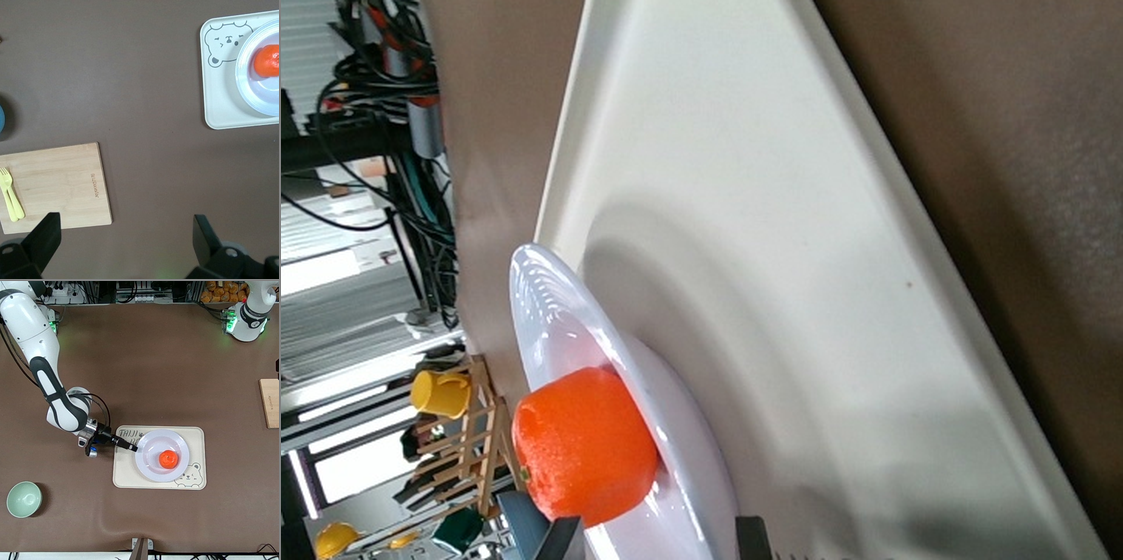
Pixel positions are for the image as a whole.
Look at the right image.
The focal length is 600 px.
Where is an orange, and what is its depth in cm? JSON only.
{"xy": [584, 446], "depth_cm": 23.0}
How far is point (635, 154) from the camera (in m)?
0.206
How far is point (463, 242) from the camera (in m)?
0.713
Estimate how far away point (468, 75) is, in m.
0.408
